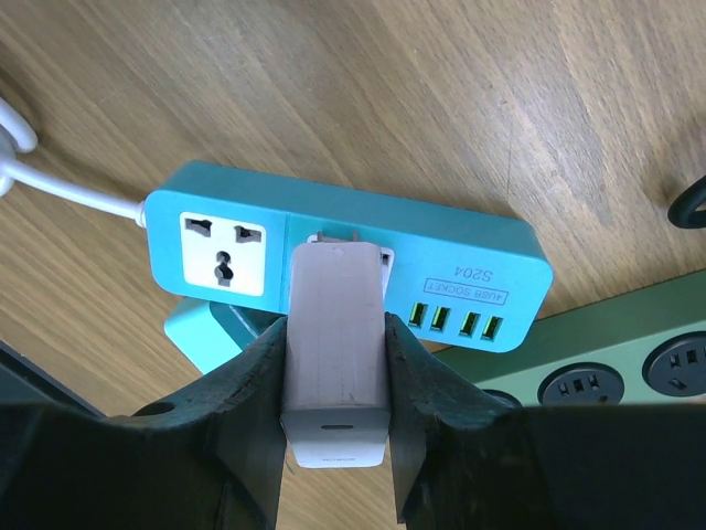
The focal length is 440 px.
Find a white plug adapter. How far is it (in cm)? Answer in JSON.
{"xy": [337, 394], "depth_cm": 10.9}
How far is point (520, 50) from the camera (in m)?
0.150
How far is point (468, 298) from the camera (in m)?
0.172
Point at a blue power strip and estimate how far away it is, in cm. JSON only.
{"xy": [469, 284], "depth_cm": 16.9}
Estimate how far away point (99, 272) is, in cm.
22.3
